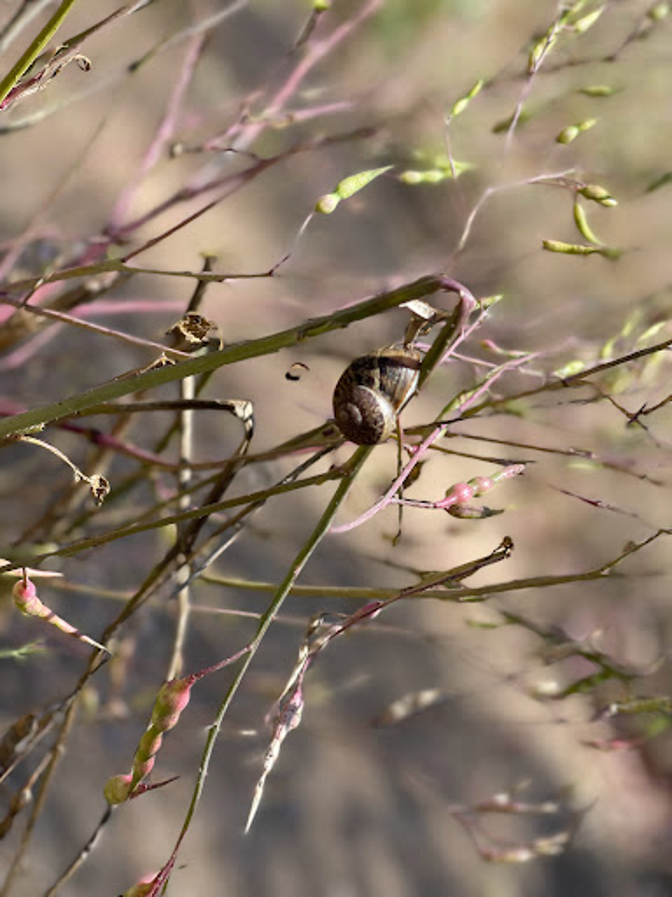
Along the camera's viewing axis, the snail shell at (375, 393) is 33.7 cm out.
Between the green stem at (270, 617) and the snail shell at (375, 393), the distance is 5.4 cm.
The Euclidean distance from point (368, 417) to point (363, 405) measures 0.3 cm.
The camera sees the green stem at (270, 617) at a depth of 33.8 cm.
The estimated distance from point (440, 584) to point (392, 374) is 5.4 cm.
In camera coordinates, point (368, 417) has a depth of 33.4 cm.
